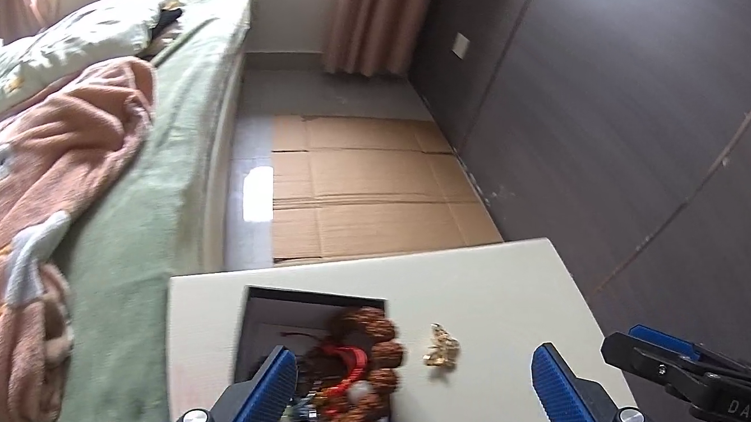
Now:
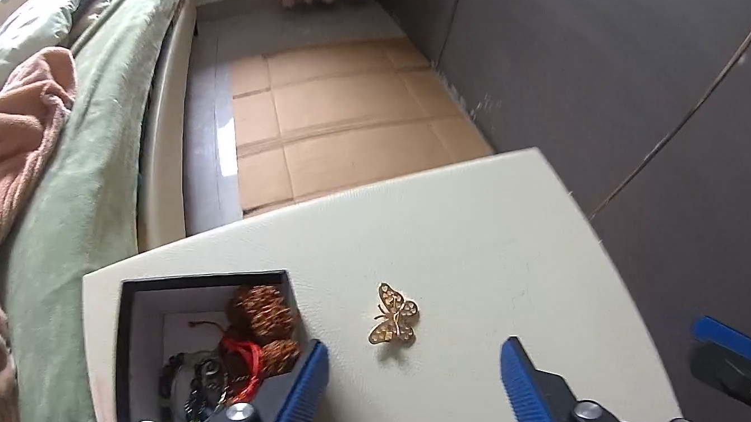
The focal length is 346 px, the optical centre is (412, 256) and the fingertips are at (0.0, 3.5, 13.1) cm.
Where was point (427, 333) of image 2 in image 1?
[466, 364]
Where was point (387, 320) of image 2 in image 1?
[438, 350]
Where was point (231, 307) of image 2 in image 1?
[334, 321]
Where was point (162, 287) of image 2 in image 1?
[274, 297]
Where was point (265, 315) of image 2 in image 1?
[380, 326]
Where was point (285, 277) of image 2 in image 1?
[385, 304]
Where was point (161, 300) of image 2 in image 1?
[267, 308]
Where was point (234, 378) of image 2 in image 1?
[326, 376]
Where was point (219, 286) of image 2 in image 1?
[324, 304]
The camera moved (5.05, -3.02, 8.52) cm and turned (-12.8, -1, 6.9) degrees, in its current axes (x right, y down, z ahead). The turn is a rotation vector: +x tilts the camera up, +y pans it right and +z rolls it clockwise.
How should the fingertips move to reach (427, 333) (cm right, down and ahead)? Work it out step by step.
Same point in image 1: (466, 364)
Lens distortion: too large to triangulate
Depth by eye ≈ 23.1 cm
Right of the camera = (x − centre x) × depth / focal length = (427 − 412) × 23.1 / 346 = 1.0 cm
Down from the camera = (y − centre y) × depth / focal length = (333 − 256) × 23.1 / 346 = 5.1 cm
From the fingertips = (right, down, depth) − fingertips = (1.0, 5.1, 23.1) − (0.0, 3.5, 13.1) = (1.0, 1.6, 10.0) cm
Between the fingers? no
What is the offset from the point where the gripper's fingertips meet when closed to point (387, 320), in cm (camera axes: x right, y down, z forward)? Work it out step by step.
Same point in image 1: (438, 350)
Lens distortion: small
With the camera's turn undone = (438, 350) rotated by (12.8, 1, -6.9) degrees = (449, 267)
Disparity in x = 449 − 387 = 62 px
Pixels from centre = 449 − 412 = 37 px
Depth = (focal length × move right − pixels from centre × move ahead) / disparity = (346 × 5.05 − 37 × 8.52) / 62 = (1747.3 − 315.24) / 62 = 1432.06 / 62 = 23.1 cm
Right of the camera = (x − centre x) × depth / focal length = (387 − 412) × 23.1 / 346 = -1.7 cm
Down from the camera = (y − centre y) × depth / focal length = (320 − 256) × 23.1 / 346 = 4.3 cm
From the fingertips = (right, down, depth) − fingertips = (-1.7, 4.3, 23.1) − (0.0, 3.5, 13.1) = (-1.7, 0.8, 10.0) cm
Between the fingers? no
